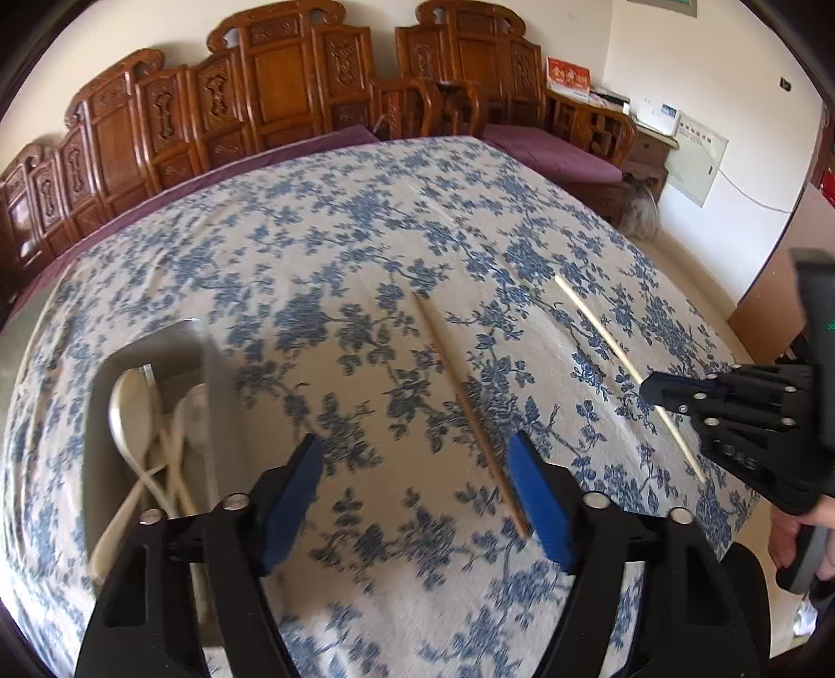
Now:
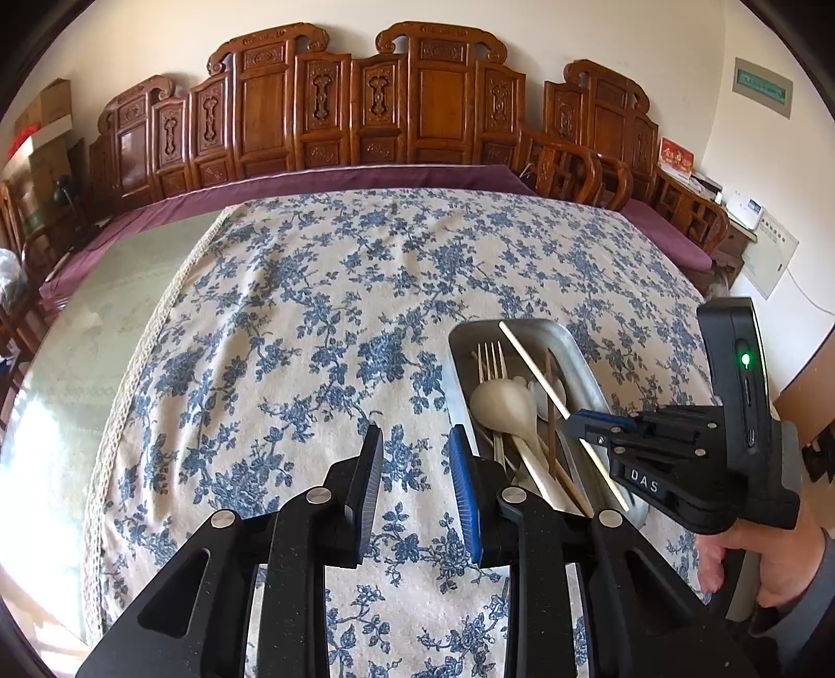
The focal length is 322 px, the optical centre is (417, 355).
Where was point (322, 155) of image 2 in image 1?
[176, 171]
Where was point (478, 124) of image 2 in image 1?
[323, 91]
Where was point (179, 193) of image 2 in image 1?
[66, 249]
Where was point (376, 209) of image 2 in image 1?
[161, 226]
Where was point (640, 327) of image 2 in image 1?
[430, 268]
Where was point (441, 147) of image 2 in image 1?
[289, 127]
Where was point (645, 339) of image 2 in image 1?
[436, 284]
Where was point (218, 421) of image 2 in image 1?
[33, 478]
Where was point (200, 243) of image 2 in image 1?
[43, 313]
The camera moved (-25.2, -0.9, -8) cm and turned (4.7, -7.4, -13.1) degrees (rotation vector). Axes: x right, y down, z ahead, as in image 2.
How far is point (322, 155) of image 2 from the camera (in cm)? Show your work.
Match in image 1: (176, 171)
Lens distortion: too large to triangulate
Estimated depth ≈ 103.7 cm
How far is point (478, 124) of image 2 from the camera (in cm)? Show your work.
Match in image 1: (323, 91)
Lens distortion: too large to triangulate
Estimated depth ≈ 102.6 cm
